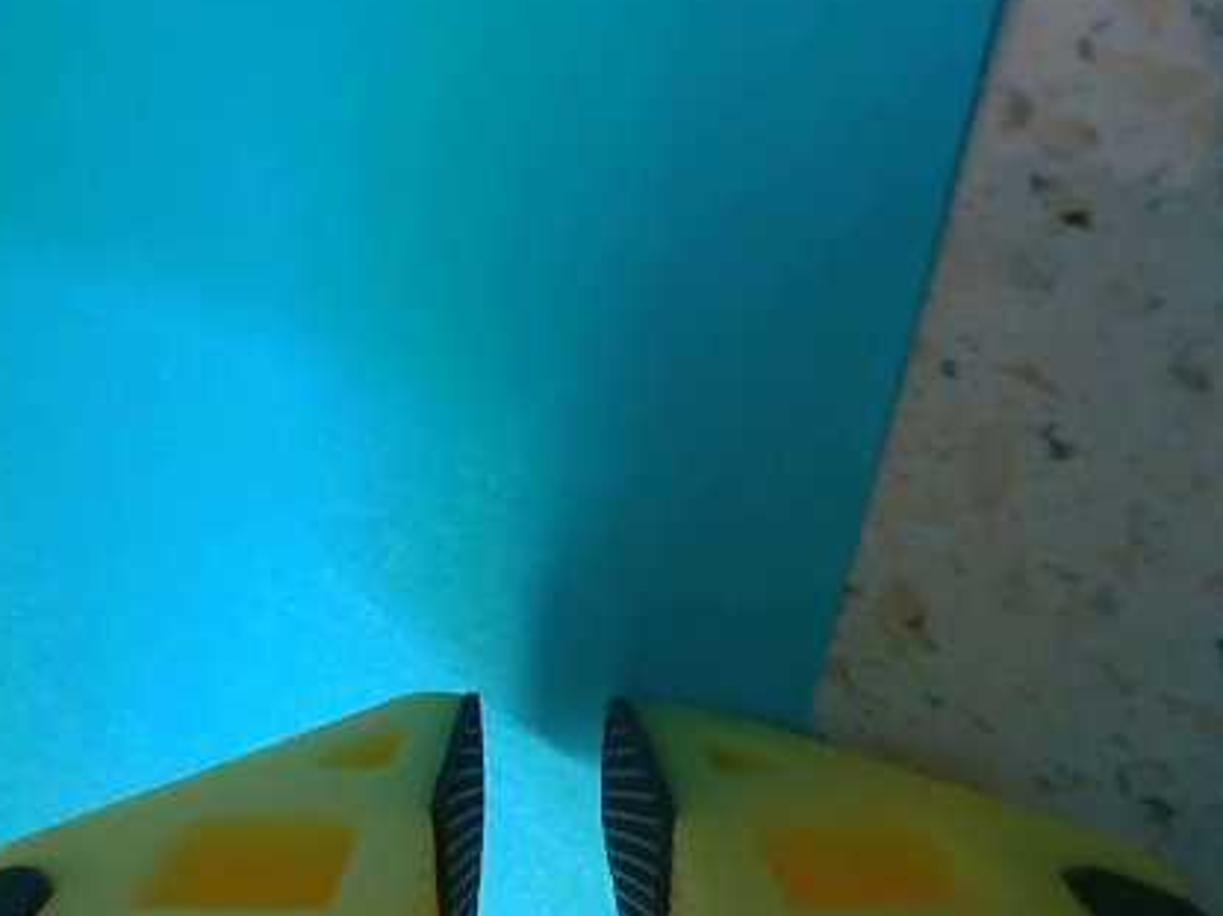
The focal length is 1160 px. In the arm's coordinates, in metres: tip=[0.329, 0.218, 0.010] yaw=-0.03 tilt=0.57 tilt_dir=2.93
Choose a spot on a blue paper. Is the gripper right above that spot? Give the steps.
Blue paper: at (225, 266)
Going straight down, the gripper lands at: (552, 748)
Offset right in the image ≈ -0.029 m
Offset up in the image ≈ 0.037 m
Image right, in the arm's axes = (cos(yaw), sin(yaw)) = (cos(-0.03), sin(-0.03)) = (1.000, -0.030)
Image up, in the arm's axes = (-sin(yaw), cos(yaw)) = (0.030, 1.000)
Move = offset right × image right + offset up × image up = -0.029 × (1.000, -0.030) + 0.037 × (0.030, 1.000) = (-0.028, 0.038) m
New position = tip + move = (0.329, 0.218) + (-0.028, 0.038) = (0.301, 0.256) m
Length of the move = √((-0.028)² + 0.038²) = 0.047 m
Lined up (within 0.02 m)? 0.047 ≥ 0.02, so no
